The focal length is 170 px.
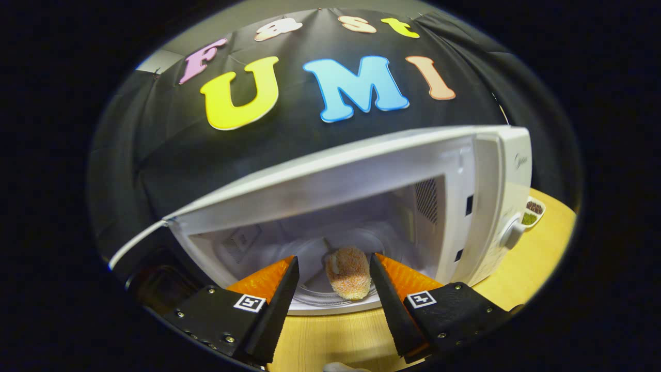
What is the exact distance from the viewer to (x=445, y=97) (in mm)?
476

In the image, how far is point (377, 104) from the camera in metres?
0.486

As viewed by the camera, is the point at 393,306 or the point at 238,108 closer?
the point at 393,306

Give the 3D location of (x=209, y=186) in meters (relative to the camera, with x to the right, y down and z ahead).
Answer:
(-0.440, -0.015, 0.480)

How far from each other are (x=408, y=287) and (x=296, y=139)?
516 mm

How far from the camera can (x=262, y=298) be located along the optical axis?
0.068m

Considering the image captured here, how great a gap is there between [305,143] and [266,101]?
222mm

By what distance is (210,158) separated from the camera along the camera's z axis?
47.4 centimetres

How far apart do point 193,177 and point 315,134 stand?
0.482m

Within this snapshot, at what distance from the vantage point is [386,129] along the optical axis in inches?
19.90

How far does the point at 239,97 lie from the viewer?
43.8 centimetres

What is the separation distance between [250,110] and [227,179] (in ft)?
0.938

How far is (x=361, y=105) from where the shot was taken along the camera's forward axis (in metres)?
0.486

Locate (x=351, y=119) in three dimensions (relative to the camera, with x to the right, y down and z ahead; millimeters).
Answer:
(67, -260, 496)

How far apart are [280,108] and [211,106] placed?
11.33 inches

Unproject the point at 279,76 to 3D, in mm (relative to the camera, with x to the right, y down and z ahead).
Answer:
(-188, -463, 441)

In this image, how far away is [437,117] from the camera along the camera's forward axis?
0.495m

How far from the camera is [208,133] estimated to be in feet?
1.486

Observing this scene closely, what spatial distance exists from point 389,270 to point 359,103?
551 mm

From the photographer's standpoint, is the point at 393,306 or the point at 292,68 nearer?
the point at 393,306

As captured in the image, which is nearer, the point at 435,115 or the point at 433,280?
the point at 433,280
